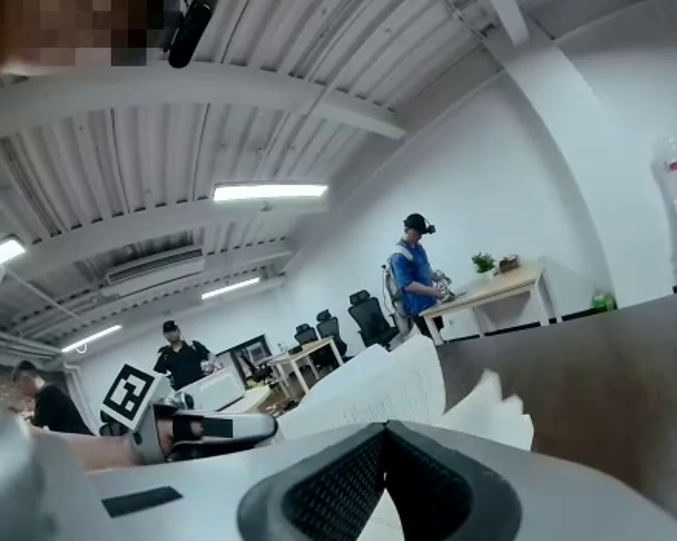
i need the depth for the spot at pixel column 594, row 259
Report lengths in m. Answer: 1.383m
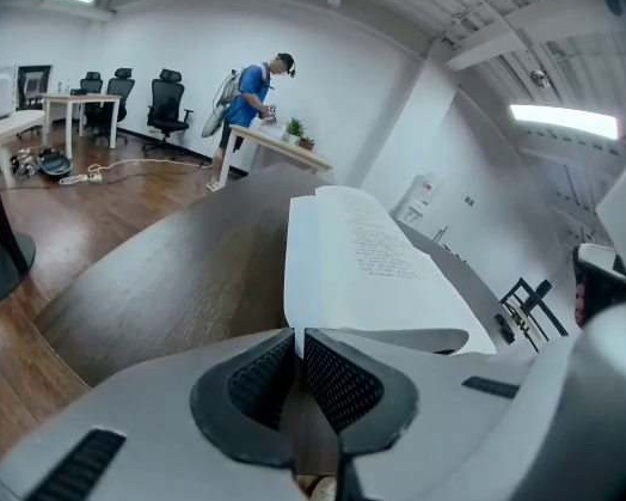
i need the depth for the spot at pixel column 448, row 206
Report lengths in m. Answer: 2.624m
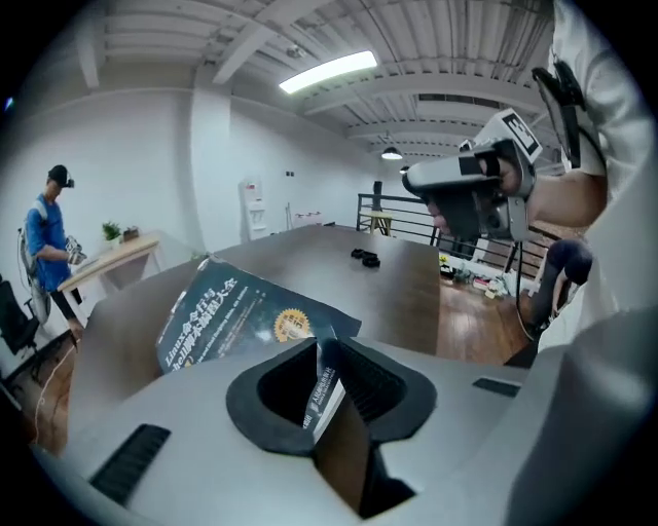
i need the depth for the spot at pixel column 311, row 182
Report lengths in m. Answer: 3.462m
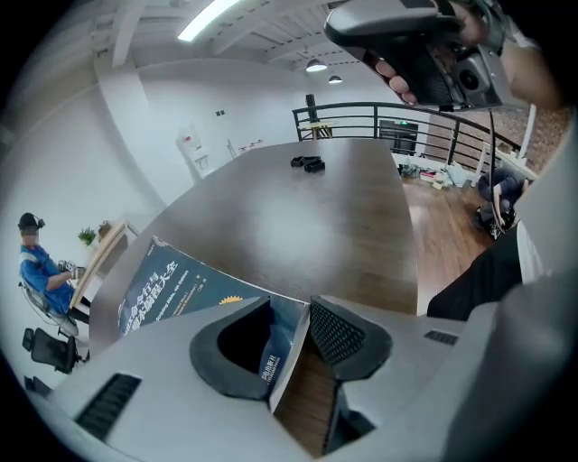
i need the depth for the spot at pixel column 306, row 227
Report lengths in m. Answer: 0.209m
